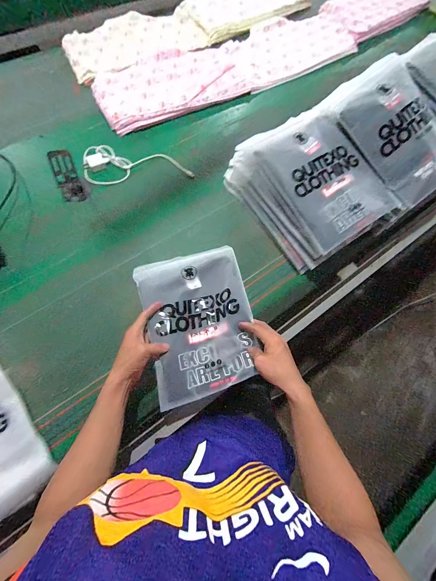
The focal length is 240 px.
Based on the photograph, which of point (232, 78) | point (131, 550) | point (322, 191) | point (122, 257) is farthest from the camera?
point (232, 78)

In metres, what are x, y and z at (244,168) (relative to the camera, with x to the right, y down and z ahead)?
(0.068, -0.319, 0.639)

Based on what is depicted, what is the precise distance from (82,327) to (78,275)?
5.13 inches

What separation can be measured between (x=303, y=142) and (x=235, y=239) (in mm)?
285

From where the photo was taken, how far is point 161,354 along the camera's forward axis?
18.86 inches

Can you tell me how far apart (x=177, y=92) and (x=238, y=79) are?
234mm

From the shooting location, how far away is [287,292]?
2.127 feet

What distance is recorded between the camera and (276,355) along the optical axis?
44.4 centimetres

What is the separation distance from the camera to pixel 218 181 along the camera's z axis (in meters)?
0.732

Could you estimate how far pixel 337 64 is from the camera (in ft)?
3.146

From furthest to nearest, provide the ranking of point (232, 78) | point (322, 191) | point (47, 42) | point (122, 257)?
point (47, 42)
point (232, 78)
point (122, 257)
point (322, 191)

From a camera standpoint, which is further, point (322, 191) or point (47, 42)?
point (47, 42)

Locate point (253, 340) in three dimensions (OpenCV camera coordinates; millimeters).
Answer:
(73, 102, 499)

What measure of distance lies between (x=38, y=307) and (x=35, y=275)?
84 mm

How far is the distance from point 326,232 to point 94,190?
0.634m

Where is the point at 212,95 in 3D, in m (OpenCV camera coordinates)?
(-0.018, -0.654, 0.820)

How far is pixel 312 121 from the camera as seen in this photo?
0.627 meters

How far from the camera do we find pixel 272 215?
0.638 metres

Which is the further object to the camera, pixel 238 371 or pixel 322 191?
pixel 322 191

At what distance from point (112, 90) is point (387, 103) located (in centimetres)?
79.0

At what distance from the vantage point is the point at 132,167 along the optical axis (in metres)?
0.726

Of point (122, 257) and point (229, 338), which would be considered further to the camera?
point (122, 257)

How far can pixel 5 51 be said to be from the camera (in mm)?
885
